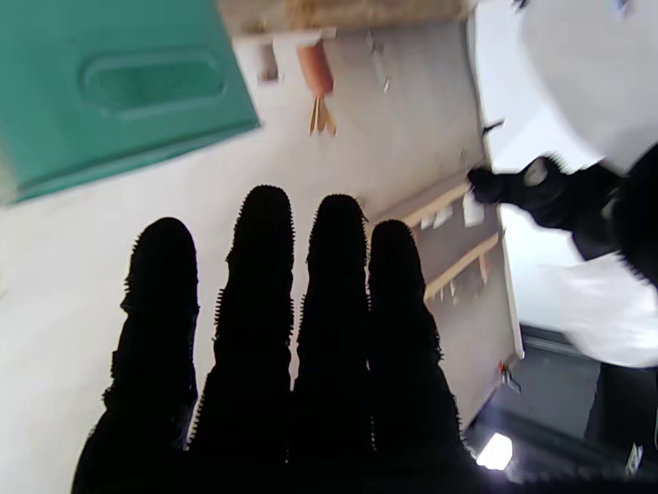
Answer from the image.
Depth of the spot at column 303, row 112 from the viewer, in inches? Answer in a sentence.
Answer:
Along the camera's viewing axis, the spot at column 303, row 112 is 28.9 in out.
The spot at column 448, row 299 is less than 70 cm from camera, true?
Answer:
No.
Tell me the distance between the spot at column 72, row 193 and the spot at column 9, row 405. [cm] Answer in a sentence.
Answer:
The vector from the spot at column 72, row 193 to the spot at column 9, row 405 has a length of 29.5 cm.
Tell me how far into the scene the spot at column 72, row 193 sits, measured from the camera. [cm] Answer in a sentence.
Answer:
Looking through the camera, the spot at column 72, row 193 is about 51.7 cm away.
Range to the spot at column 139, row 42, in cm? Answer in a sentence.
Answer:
Along the camera's viewing axis, the spot at column 139, row 42 is 20.4 cm out.
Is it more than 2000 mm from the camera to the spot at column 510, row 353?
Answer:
No.
